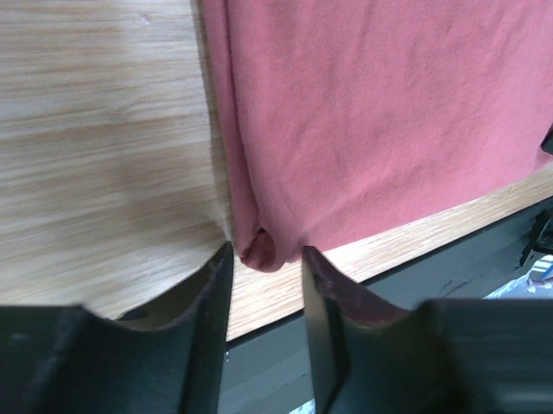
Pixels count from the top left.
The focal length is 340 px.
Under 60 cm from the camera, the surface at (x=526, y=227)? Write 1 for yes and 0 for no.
1

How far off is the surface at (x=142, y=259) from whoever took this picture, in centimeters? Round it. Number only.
13

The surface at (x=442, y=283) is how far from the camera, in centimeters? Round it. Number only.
29

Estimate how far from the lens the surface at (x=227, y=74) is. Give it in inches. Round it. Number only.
4

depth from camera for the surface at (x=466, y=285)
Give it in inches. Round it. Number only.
12

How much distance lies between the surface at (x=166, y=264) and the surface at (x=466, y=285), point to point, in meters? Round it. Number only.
0.29

